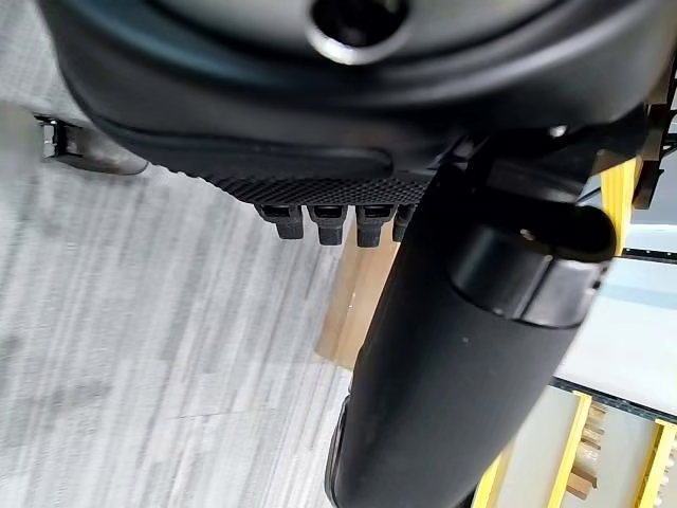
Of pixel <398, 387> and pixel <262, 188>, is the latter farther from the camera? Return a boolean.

True

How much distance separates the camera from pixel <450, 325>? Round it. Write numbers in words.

Six centimetres

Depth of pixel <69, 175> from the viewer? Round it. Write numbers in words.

Fifty-one centimetres

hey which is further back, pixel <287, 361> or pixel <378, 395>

Pixel <287, 361>

